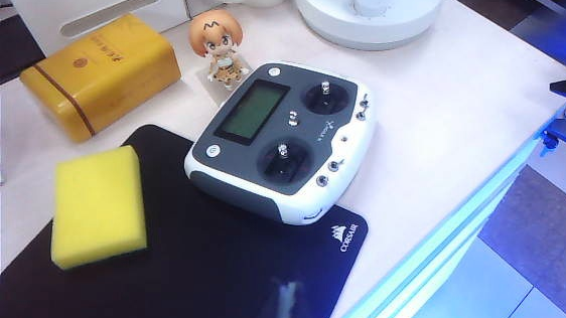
[request] does the tool need to go right to center on the bright yellow cleaning sponge at [99, 221]
Return a boolean.
[reply] False
[request] L/R offset to the small orange-haired figurine at [216, 31] from the tips, in cm? Answer in a sentence.
[reply] With respect to the gripper tips, the lateral displacement of the small orange-haired figurine at [216, 31] is 11.5 centimetres left.
